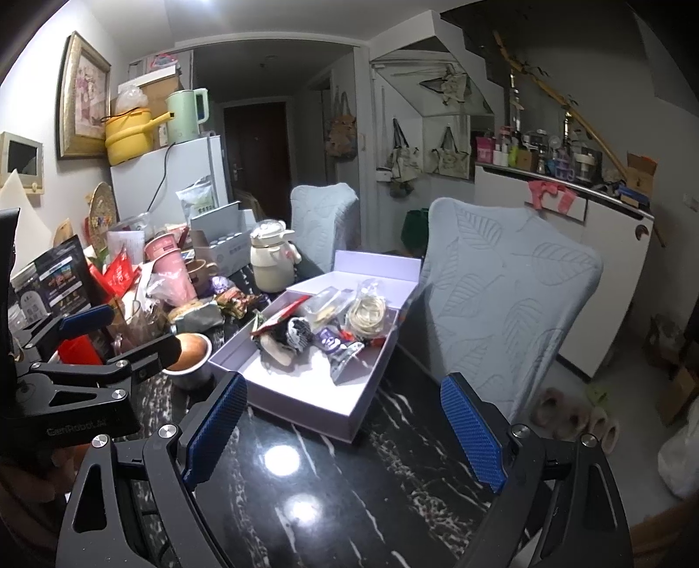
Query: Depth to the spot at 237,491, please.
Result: 220 mm
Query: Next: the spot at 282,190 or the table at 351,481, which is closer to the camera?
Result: The table at 351,481
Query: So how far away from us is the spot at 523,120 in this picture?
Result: 1351 mm
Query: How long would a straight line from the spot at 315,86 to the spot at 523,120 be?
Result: 2292 mm
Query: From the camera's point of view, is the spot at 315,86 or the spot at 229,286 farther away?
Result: The spot at 315,86
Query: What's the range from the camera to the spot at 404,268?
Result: 644 mm
